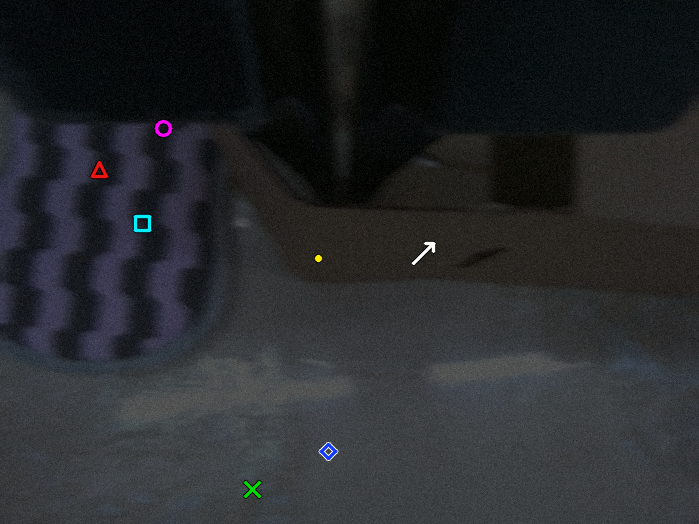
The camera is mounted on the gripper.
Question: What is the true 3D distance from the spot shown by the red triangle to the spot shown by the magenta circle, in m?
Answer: 0.027 m

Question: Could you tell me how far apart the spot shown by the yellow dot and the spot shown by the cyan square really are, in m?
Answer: 0.065 m

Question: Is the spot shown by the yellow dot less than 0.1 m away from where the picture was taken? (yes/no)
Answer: no

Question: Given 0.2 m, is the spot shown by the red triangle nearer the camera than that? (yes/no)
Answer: yes

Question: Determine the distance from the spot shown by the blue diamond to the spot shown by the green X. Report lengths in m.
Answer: 0.030 m

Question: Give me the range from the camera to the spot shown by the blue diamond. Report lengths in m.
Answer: 0.160 m

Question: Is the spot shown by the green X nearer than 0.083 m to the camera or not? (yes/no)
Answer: no

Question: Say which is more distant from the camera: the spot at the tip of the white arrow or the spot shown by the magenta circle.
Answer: the spot shown by the magenta circle

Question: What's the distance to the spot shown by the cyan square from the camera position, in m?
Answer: 0.151 m

